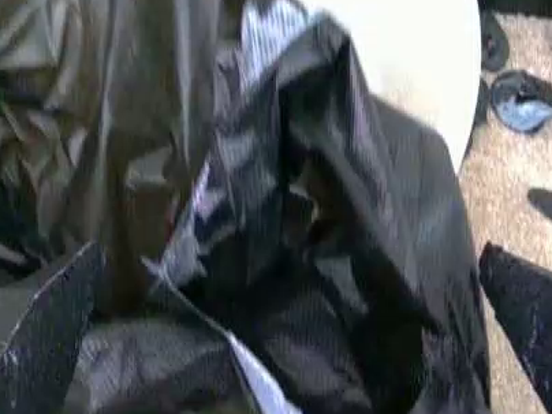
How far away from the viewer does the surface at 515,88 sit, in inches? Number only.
20
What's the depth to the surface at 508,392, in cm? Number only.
39
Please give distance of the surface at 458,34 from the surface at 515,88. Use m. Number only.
0.37
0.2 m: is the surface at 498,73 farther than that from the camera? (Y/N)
Y
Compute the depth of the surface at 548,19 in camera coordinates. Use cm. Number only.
57
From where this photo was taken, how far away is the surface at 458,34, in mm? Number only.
197
